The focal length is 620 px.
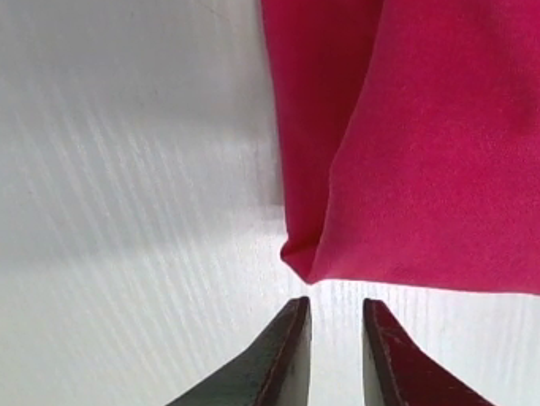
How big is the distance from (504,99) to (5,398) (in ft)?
0.65

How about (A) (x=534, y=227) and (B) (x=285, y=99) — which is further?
(B) (x=285, y=99)

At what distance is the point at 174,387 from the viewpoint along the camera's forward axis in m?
0.24

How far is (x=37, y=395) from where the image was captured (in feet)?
0.75

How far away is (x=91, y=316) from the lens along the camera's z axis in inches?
8.28

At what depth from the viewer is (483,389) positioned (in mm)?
260

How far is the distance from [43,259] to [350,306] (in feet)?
0.34

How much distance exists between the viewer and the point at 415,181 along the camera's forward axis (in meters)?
0.14

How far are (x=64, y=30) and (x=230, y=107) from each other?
1.74 inches

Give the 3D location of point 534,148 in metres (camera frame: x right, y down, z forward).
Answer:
(0.056, -0.012, 0.128)

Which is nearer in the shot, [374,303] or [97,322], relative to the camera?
[374,303]

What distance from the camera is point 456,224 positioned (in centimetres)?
14.6

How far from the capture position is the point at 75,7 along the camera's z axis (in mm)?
155

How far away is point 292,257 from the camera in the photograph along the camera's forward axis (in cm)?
18.0

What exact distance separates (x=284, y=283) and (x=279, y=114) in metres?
0.07

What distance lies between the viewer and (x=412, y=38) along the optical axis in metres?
0.12

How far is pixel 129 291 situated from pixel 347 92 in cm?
10.0

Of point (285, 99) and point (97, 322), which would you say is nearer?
point (285, 99)

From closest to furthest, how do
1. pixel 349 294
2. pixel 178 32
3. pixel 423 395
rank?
pixel 423 395 < pixel 178 32 < pixel 349 294

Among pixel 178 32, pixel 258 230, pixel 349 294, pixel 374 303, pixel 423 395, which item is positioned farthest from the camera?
pixel 349 294

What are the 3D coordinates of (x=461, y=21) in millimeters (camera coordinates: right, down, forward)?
(37, -35, 119)

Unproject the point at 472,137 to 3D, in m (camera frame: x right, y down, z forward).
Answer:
(0.043, -0.014, 0.129)
